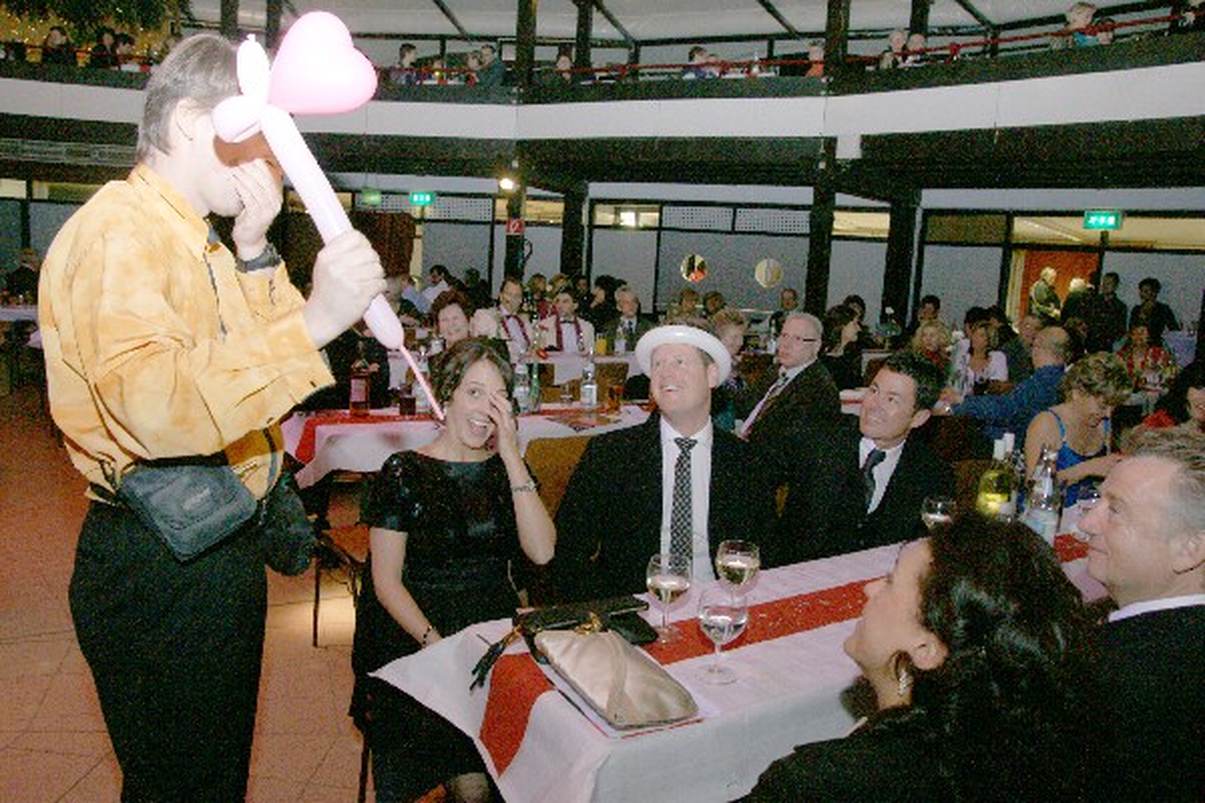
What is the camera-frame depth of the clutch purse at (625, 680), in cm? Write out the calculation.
Edge pixels: (534, 637), (698, 715)
Real span across the line of sight ≈ 29.6 cm
Span in the image = √((698 - 534)² + (715 - 637)²) = 182 px
Focal length ≈ 800 px
Depth = focal length · real span / span in the image = 800 · 29.6 / 182 = 130.1 cm
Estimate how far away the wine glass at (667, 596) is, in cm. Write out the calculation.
Edge pixels: (657, 555), (675, 639)
Real span across the line of sight ≈ 17.0 cm
Span in the image = √((675 - 657)² + (639 - 555)²) = 86 px
Depth = focal length · real span / span in the image = 800 · 17.0 / 86 = 158.1 cm
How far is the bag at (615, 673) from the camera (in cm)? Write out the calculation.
Edge pixels: (534, 637), (699, 713)
Real span across the line of sight ≈ 29.6 cm
Span in the image = √((699 - 534)² + (713 - 637)²) = 182 px
Depth = focal length · real span / span in the image = 800 · 29.6 / 182 = 130.1 cm
